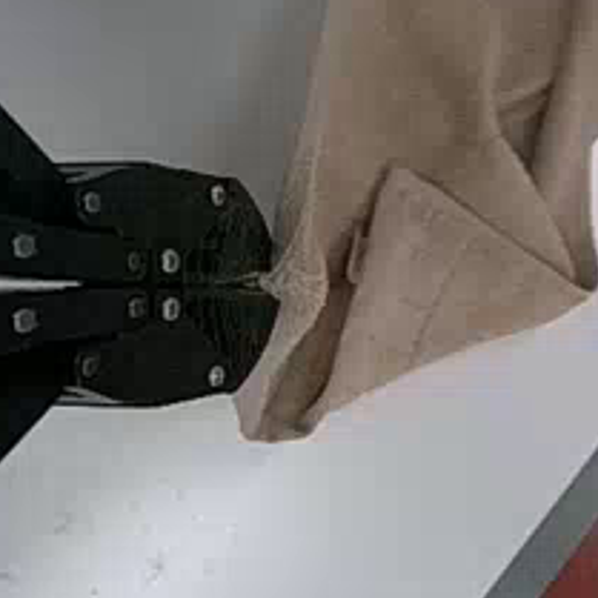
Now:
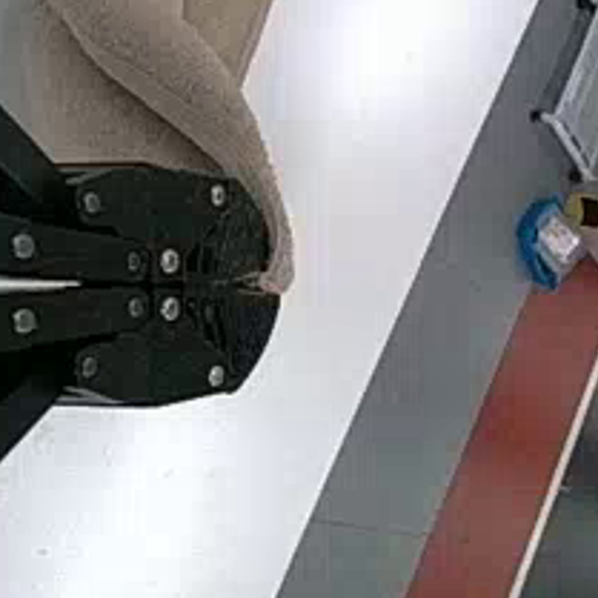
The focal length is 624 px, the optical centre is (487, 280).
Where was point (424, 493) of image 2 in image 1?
out of view
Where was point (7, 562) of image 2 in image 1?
out of view
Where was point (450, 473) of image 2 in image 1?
out of view
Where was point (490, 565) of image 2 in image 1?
out of view
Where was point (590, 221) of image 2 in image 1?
out of view
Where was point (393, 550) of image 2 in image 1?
out of view
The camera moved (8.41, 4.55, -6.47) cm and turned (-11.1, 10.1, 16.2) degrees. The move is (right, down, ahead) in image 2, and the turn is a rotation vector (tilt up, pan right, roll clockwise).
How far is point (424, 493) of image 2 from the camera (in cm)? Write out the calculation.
Same point in image 1: out of view, so can't triangulate
Depth by eye: about 208.5 cm
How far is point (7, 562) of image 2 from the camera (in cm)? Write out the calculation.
Same point in image 1: out of view, so can't triangulate
Depth by eye: about 37.3 cm
